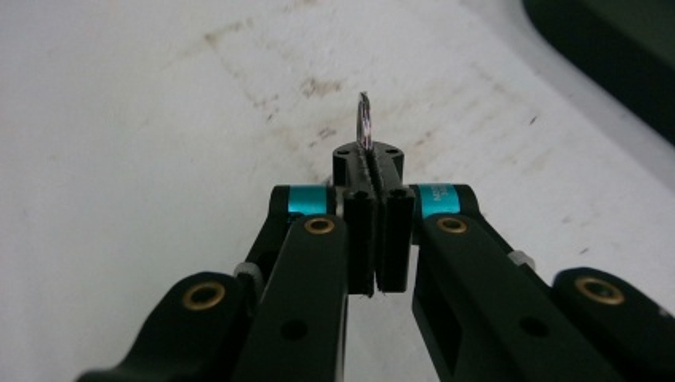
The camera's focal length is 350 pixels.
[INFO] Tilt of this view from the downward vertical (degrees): 27
